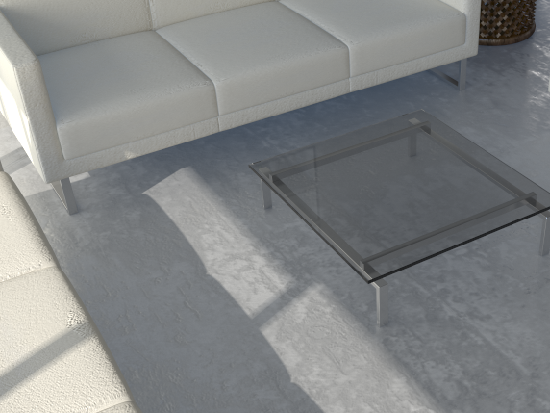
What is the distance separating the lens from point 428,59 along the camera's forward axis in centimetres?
354

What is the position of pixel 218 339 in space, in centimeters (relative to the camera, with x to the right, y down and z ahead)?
(-16, 39, 251)

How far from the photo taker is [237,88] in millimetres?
3175

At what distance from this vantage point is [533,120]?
11.4ft

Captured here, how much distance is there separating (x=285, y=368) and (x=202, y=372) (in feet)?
0.76

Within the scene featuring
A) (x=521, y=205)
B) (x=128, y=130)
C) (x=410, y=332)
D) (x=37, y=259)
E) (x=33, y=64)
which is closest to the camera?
(x=37, y=259)

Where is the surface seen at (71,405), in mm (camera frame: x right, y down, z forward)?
(-427, 420, 1829)

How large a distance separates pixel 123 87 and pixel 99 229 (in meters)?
0.51

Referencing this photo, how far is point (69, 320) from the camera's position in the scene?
6.75ft

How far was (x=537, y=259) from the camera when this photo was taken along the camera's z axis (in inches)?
106

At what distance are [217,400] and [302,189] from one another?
80cm

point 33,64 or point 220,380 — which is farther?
point 33,64

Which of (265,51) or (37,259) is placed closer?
(37,259)

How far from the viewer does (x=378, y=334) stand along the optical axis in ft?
8.10

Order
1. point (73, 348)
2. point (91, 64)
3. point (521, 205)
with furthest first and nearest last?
point (91, 64) > point (521, 205) > point (73, 348)

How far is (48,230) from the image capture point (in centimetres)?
306

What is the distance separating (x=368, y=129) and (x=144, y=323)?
43.1 inches

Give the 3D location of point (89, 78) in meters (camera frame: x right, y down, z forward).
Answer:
(-0.66, -0.46, 3.18)

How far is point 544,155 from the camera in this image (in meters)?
3.23

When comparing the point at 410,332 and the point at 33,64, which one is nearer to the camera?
the point at 410,332

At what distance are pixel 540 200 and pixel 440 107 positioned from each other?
3.50ft

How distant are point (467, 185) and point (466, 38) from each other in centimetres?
108

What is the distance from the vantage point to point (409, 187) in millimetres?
2764
